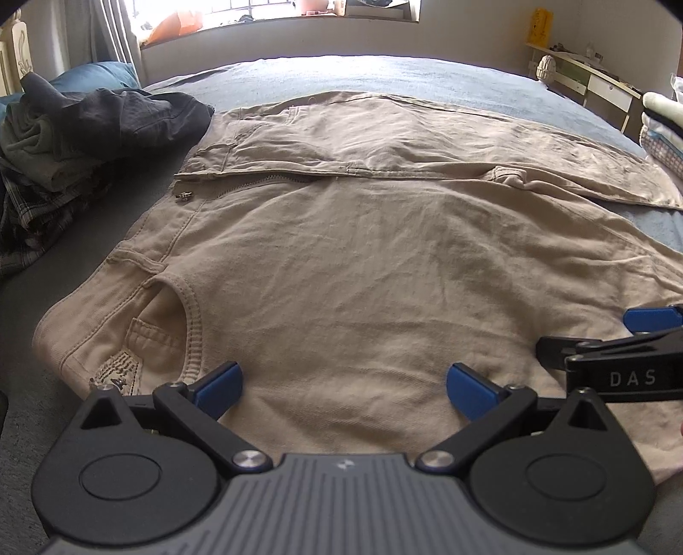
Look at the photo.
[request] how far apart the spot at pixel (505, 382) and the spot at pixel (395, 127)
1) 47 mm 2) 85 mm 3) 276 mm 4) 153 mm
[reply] 3
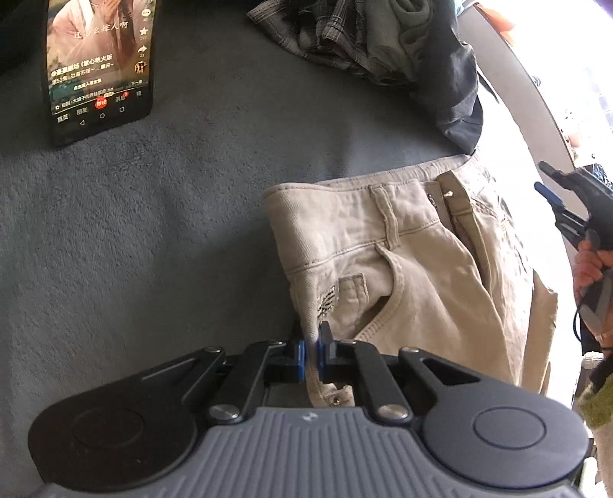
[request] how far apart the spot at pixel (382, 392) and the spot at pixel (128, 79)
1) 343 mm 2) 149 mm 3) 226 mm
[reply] 3
